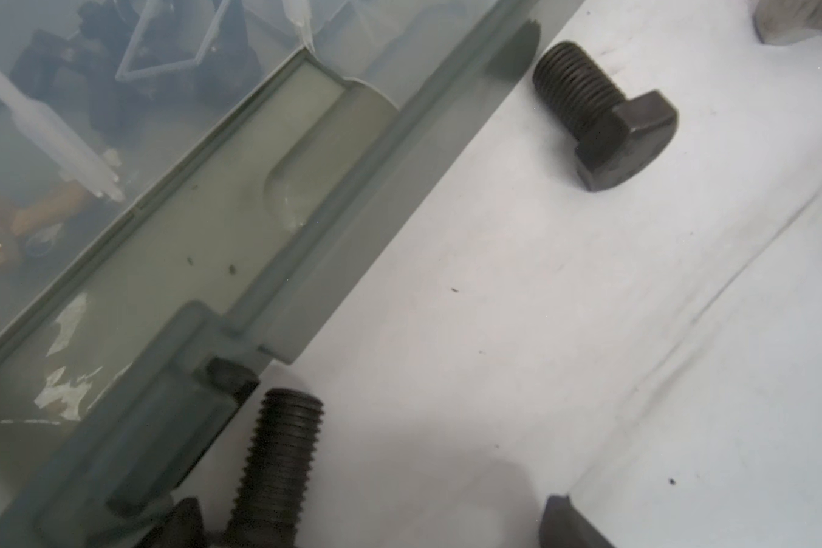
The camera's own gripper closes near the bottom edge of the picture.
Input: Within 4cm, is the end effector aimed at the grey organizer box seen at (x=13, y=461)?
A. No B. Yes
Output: A
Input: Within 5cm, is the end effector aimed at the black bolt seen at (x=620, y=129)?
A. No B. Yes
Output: A
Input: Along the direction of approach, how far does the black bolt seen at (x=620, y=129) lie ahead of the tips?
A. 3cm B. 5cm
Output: B
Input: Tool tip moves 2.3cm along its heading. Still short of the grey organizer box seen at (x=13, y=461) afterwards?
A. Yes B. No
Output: B
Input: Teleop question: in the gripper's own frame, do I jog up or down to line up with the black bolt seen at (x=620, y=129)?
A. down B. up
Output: B
